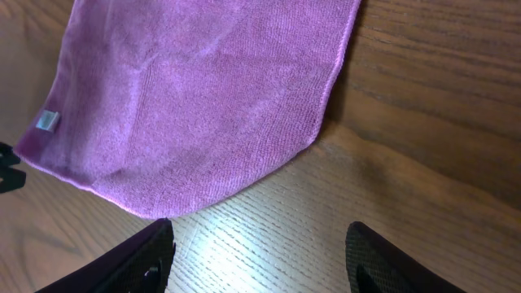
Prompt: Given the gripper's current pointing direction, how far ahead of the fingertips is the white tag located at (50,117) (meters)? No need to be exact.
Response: 0.19 m

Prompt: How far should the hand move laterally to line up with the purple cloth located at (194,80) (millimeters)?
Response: left 54 mm

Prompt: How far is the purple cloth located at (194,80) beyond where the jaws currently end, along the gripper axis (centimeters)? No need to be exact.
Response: 15 cm

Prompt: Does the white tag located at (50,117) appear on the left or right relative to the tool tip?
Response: left

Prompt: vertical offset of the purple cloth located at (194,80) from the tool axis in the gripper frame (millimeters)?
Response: up 29 mm

